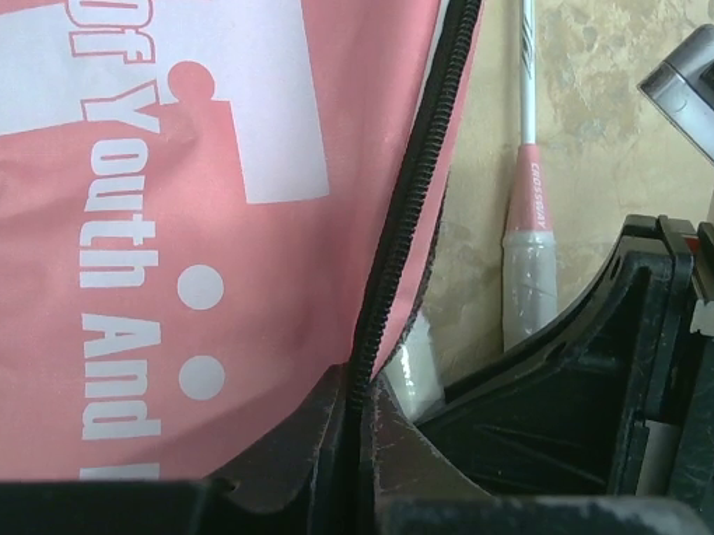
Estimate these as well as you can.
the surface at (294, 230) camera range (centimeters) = 17.8
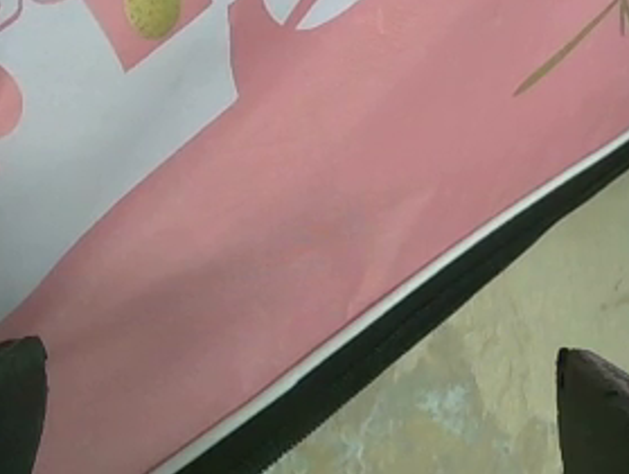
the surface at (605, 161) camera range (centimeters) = 28.8
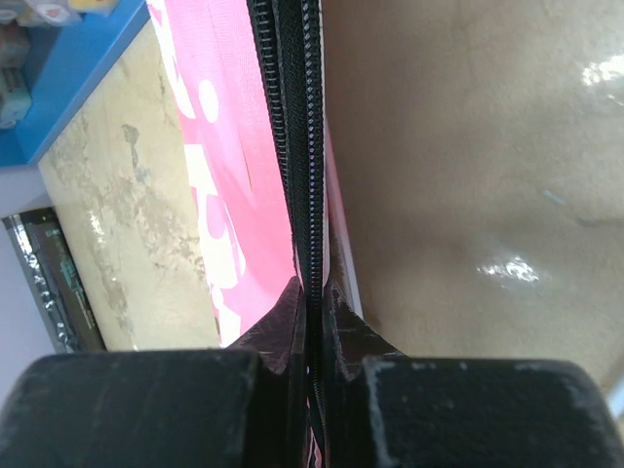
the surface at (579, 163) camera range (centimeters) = 13.6
